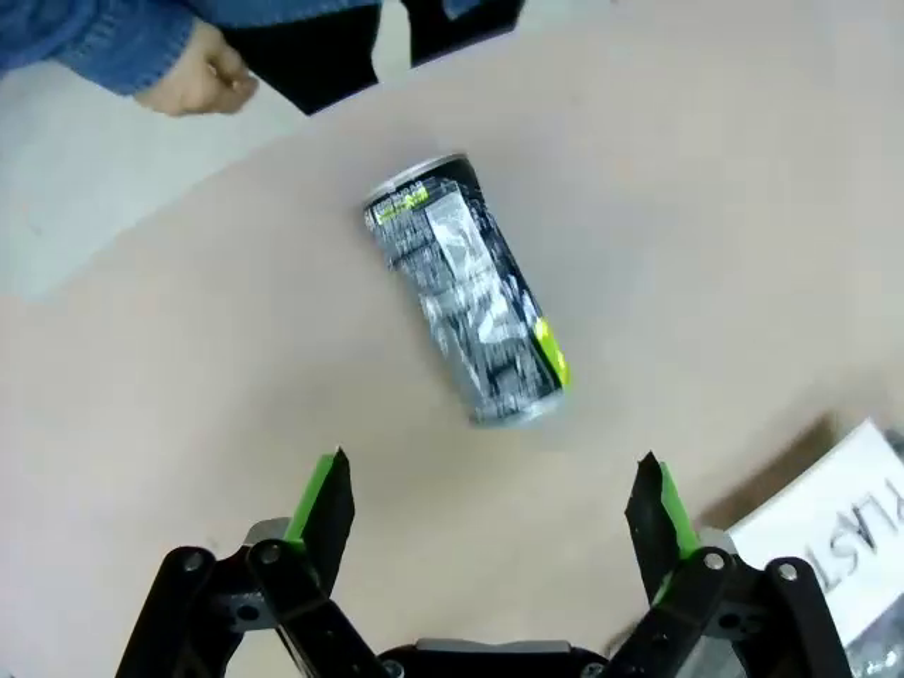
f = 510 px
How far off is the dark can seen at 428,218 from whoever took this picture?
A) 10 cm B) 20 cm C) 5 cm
B
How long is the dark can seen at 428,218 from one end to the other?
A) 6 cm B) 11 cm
B
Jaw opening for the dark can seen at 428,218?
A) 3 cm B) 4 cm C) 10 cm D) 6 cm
B
